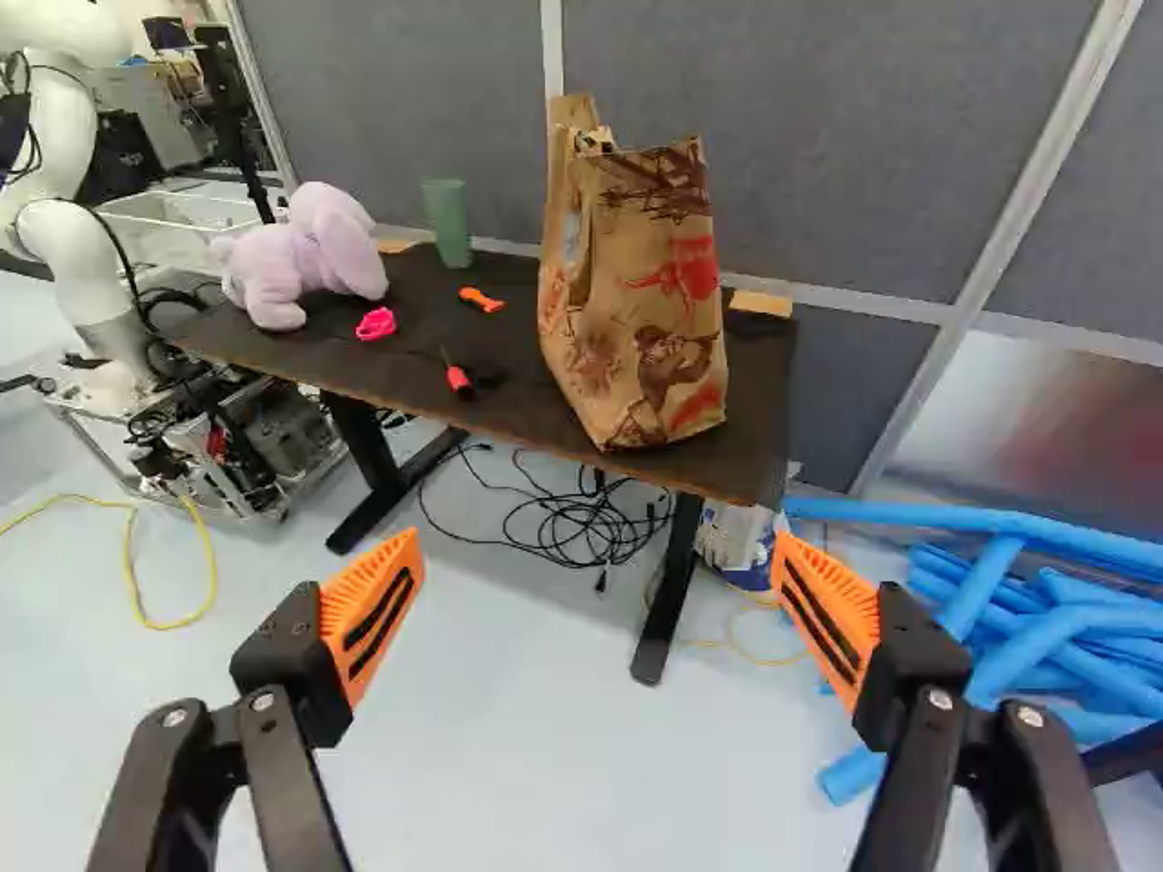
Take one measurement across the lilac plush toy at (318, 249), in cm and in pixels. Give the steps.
True size ≈ 27.6 cm
Edge pixels: (224, 283), (370, 231)
Size in pixels = √((370 − 224)² + (283 − 231)²) = 155 px
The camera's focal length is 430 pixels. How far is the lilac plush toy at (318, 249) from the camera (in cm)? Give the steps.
Distance = focal length × true size ÷ size in pixels = 430 × 27.6 ÷ 155 = 76.6 cm
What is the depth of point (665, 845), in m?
0.74
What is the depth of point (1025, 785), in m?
0.09
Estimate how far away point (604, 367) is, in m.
0.54
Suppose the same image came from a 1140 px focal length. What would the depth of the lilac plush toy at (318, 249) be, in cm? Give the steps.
Distance = focal length × true size ÷ size in pixels = 1140 × 27.6 ÷ 155 = 203.0 cm
